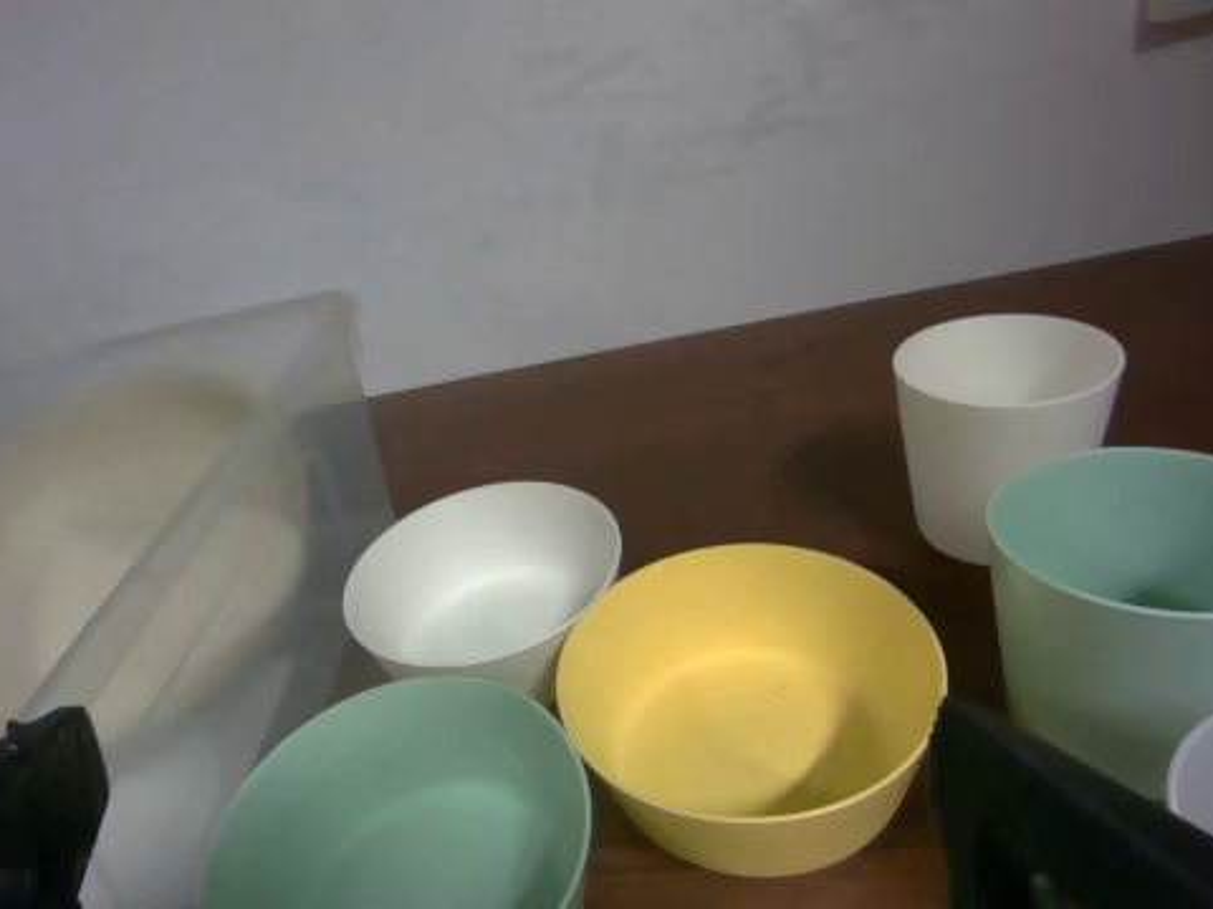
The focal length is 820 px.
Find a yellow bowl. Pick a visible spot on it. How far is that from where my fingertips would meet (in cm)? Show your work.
Where the fingertips would meet: pixel (493, 752), depth ≈ 9.5 cm
Yellow bowl: pixel (751, 665), depth ≈ 31.7 cm
Ahead = object depth - fingertip depth = 31.7 - 9.5 = 22.2 cm
Right of the fingertips ≈ 9.9 cm
Down from the fingertips ≈ 4.8 cm
Total distance = sqrt(ahead^2 + right^2 + down^2) = sqrt(22.2^2 + 9.9^2 + 4.8^2) = 24.8 cm
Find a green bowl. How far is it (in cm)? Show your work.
Pixel: (410, 809)
Opposite edges: (238, 794), (587, 794)
Span in pixels = 587 - 238 = 349 px
True span ≈ 11.4 cm
Distance from the camera = focal length * true span / span in pixels = 820 * 11.4 / 349 = 26.8 cm
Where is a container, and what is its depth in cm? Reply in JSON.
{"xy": [1151, 539], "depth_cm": 25.5}
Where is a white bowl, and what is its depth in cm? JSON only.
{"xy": [478, 582], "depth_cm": 40.2}
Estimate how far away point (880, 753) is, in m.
0.268
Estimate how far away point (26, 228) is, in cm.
61.3
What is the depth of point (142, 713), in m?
0.247
